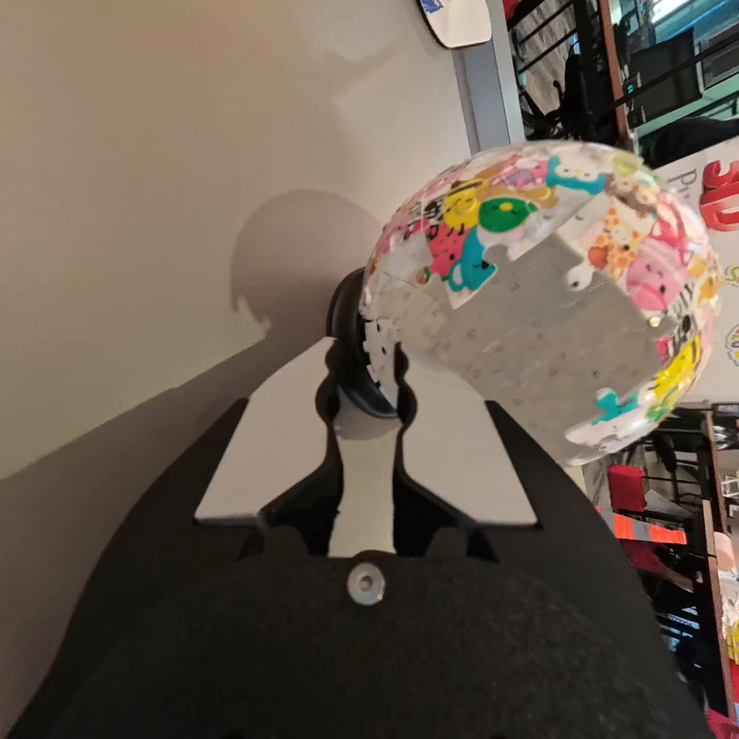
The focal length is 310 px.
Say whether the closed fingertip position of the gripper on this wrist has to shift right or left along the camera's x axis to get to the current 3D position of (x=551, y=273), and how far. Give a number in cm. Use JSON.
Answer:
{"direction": "right", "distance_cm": 4.4}

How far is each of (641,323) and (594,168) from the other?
0.138ft

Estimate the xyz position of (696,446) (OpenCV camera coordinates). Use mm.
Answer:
(3314, 781, 3138)

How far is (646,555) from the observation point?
11.380ft

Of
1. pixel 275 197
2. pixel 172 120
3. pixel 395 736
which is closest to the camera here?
pixel 395 736

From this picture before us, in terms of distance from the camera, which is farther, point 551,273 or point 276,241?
point 276,241

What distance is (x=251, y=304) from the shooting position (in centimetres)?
13.2

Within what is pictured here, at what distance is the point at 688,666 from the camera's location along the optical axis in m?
2.075

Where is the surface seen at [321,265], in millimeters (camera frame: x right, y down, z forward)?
(-24, -54, 159)

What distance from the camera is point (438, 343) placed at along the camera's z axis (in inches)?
3.66

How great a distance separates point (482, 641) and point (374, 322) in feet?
0.280

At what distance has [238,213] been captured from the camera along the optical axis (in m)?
0.131

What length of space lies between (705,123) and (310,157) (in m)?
1.794

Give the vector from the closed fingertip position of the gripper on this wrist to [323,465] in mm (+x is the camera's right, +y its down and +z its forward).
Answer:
(-10, 33, -71)

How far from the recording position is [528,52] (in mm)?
2679

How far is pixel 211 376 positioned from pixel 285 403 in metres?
0.046

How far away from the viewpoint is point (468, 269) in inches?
3.27

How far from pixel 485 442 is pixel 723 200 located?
306mm

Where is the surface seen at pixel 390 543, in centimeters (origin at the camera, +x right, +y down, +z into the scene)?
(1.2, 9.8, 17.6)

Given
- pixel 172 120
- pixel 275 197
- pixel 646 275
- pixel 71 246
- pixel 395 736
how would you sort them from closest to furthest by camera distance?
pixel 395 736, pixel 646 275, pixel 71 246, pixel 172 120, pixel 275 197

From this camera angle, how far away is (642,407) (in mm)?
82

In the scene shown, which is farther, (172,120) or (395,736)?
(172,120)

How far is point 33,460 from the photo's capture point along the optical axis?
0.278ft

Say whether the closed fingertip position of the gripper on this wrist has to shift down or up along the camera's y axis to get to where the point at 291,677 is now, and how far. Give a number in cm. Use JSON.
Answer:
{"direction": "down", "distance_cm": 5.0}

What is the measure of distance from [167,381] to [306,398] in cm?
5.4

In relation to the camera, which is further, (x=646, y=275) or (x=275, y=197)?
(x=275, y=197)

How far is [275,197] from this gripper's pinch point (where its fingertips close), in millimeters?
82
